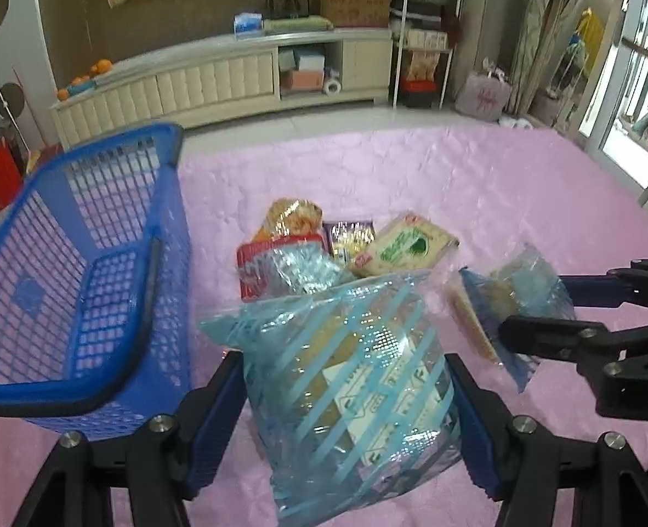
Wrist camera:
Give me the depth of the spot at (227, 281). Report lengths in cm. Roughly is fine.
29cm.
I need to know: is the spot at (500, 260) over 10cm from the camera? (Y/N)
Y.
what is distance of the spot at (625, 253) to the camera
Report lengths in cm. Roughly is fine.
31cm.
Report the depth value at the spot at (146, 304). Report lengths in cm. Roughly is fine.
12cm.
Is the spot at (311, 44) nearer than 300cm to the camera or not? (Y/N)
Y.
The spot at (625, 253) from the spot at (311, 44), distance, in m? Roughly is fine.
1.53m.
